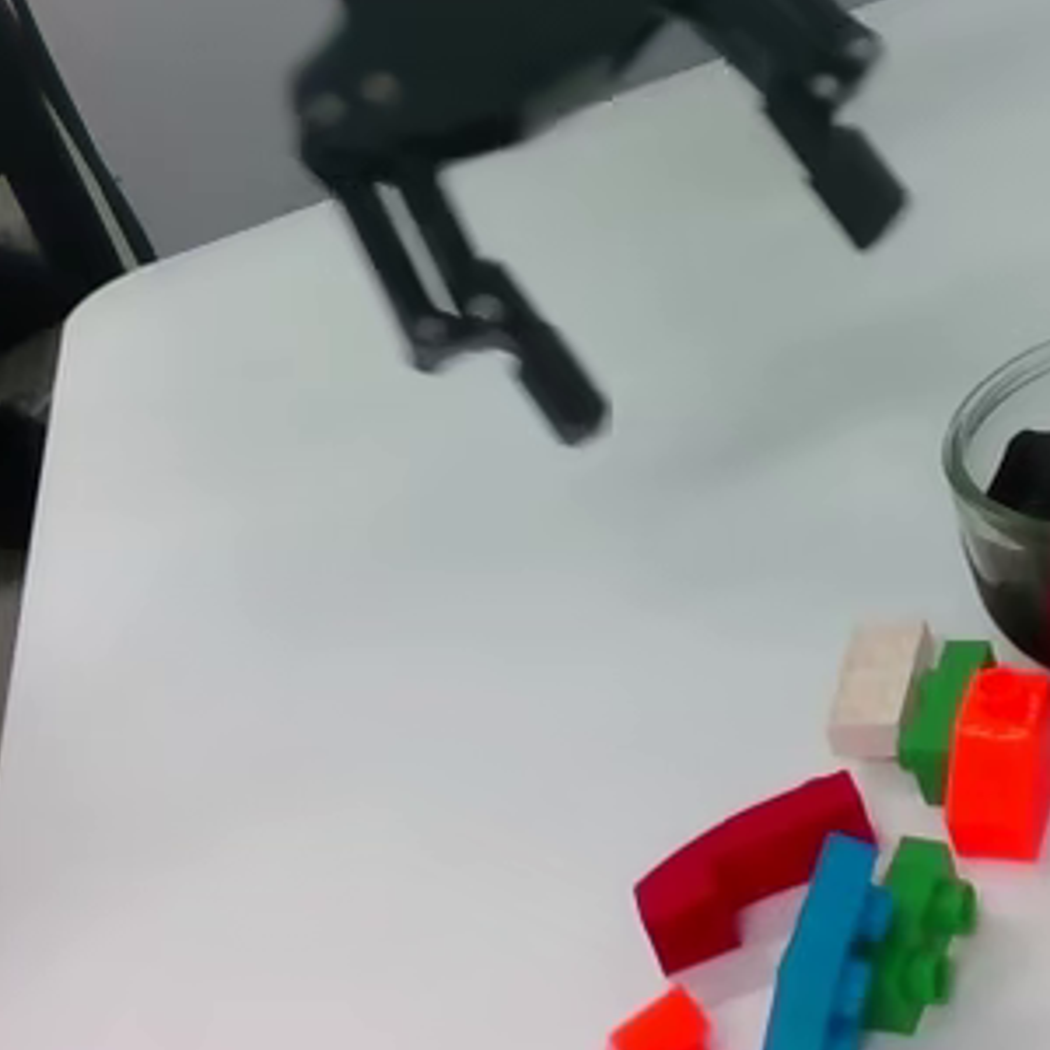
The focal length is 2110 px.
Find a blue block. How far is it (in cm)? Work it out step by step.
Position in the image: (810, 1041)
Endpoints: (785, 955), (870, 977)
Size in pixels = sqrt((870 - 785)^2 + (977 - 955)^2) = 88 px
True size ≈ 1.4 cm
Distance from the camera = focal length * true size / size in pixels = 2110 * 1.4 / 88 = 33.6 cm
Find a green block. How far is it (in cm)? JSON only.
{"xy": [929, 733], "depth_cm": 41.4}
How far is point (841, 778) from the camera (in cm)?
40.5
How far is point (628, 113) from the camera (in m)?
0.746
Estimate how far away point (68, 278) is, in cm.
116.9
